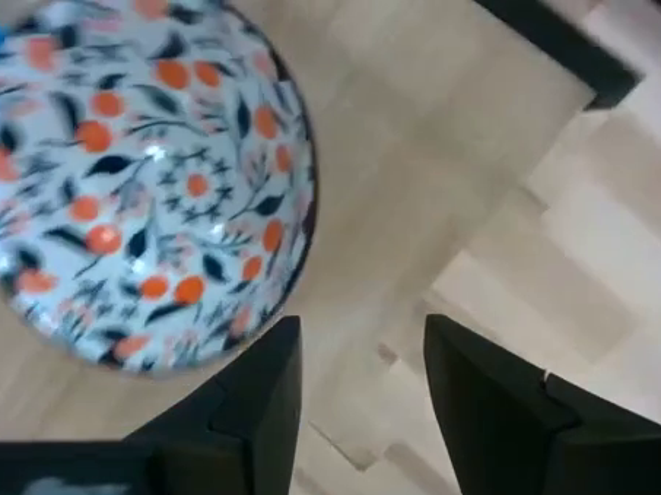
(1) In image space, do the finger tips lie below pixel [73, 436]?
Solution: No.
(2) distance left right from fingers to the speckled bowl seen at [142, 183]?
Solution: Maybe 3 inches left.
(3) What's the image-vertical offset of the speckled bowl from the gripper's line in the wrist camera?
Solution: Offset is 1 inch up.
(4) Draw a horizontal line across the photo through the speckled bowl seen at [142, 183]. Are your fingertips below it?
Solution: Yes.
